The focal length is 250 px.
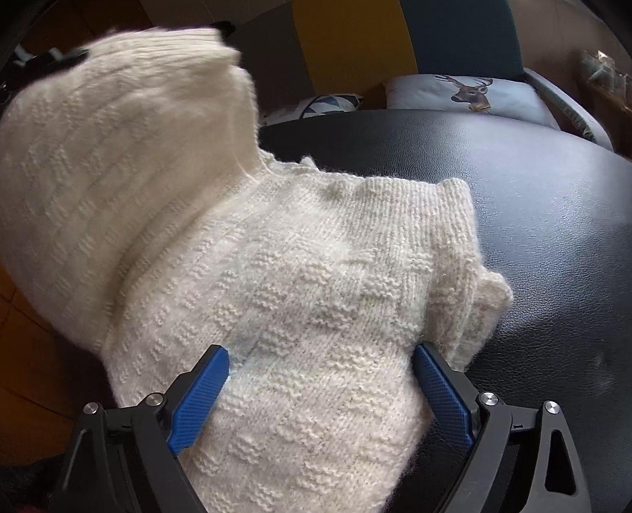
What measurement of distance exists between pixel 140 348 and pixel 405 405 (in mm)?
150

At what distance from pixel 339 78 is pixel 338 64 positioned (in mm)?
64

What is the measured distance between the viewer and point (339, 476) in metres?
0.063

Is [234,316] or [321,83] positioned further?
[321,83]

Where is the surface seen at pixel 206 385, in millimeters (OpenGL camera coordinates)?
(-42, -48, -80)

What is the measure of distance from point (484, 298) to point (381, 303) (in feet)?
0.164

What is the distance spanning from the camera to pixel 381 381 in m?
0.090

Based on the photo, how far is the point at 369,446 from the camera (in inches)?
2.80

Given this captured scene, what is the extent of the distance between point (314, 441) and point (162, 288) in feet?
0.411

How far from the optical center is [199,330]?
12.0 cm

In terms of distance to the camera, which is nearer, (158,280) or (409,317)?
(409,317)

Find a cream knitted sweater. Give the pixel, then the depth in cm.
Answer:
(303,283), 12.0 cm

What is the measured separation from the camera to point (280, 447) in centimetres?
7.5

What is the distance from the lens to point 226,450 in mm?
76

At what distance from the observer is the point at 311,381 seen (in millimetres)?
94

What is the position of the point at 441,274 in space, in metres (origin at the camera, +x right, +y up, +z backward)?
(0.060, -0.008, -0.110)

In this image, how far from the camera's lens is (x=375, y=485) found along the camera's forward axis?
0.061m

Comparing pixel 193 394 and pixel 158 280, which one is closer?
pixel 193 394
